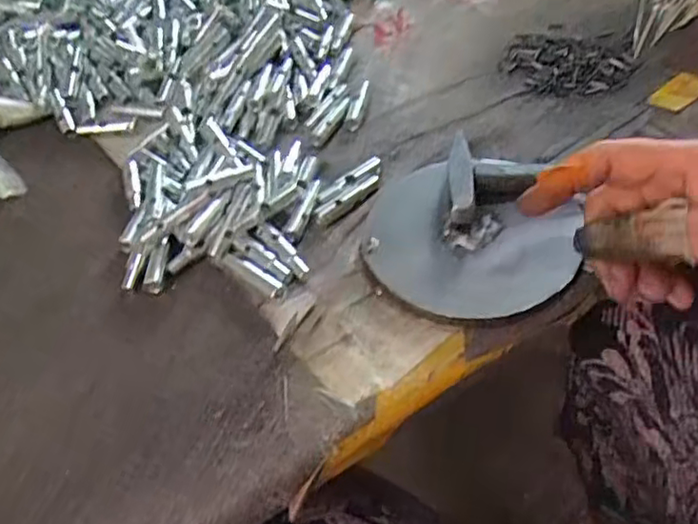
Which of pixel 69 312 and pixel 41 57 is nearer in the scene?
pixel 69 312

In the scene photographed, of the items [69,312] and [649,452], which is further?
[649,452]

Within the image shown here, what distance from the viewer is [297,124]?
0.487 meters

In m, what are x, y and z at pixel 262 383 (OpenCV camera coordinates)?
(-0.046, 0.065, 0.337)

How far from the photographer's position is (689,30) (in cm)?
49.6

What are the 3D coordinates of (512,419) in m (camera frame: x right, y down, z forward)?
(0.194, 0.187, 0.746)

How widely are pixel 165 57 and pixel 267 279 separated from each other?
26.7cm

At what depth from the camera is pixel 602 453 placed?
1.864 feet

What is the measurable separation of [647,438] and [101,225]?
431mm

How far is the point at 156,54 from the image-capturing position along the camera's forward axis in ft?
1.751

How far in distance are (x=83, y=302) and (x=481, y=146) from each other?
0.280 meters

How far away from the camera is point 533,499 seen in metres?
0.764

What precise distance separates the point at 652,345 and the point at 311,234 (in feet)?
0.883

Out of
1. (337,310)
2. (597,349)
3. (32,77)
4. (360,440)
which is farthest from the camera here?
(32,77)

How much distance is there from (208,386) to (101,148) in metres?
0.260

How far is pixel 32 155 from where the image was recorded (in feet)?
1.678

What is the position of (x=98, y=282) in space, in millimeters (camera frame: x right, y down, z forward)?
(-160, 13, 403)

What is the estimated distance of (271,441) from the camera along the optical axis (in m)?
0.312

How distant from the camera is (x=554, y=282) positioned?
343mm

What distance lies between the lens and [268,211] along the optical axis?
40.4 cm

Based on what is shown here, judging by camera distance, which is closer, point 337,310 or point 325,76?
point 337,310

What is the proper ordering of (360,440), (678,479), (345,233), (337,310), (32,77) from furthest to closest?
(32,77) > (678,479) > (345,233) > (337,310) > (360,440)

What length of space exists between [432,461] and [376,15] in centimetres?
51.0
